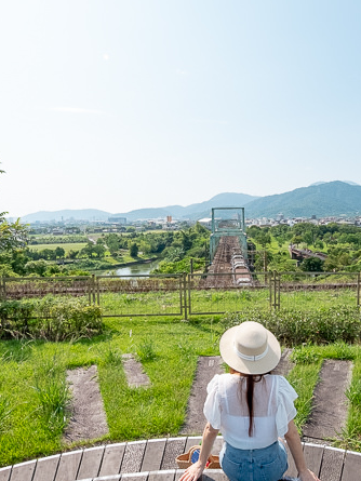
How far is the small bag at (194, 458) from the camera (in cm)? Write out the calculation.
Edges: (176, 459), (219, 457)
Physical span ≈ 25.8 cm
Span in pixels = √((219 - 176)² + (459 - 457)²) = 43 px
Focal length ≈ 420 px
Depth = focal length × physical span / span in pixels = 420 × 25.8 / 43 = 252.0 cm
